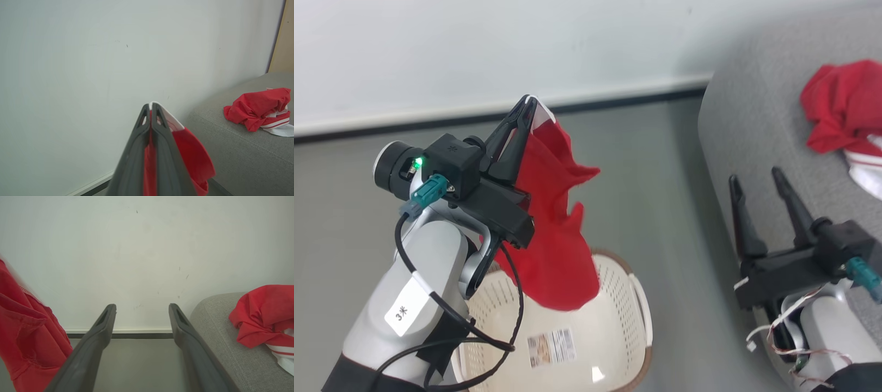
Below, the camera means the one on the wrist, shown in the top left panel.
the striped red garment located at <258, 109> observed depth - 0.391 metres
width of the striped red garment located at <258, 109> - 0.109 metres
